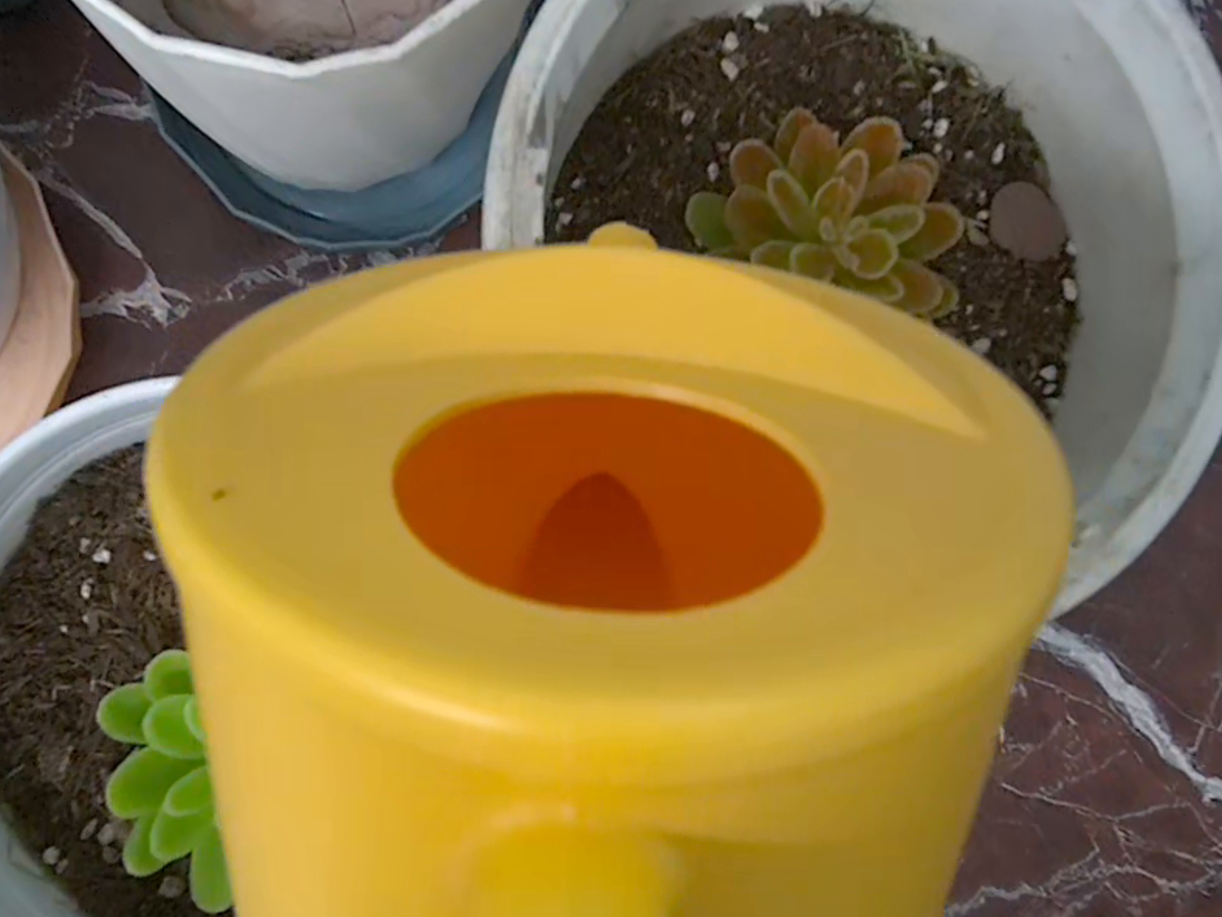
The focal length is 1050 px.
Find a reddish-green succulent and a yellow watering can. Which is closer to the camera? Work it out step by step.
Reddish-green succulent: pixel (837, 211), depth ~ 24.5 cm
Yellow watering can: pixel (604, 652), depth ~ 7.9 cm
Depths: 7.9 < 24.5
Closer: yellow watering can
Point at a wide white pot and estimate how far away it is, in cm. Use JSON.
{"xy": [1151, 137], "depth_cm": 23.7}
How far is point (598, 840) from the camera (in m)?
0.08
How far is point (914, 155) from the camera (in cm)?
26.4
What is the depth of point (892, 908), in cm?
9.5
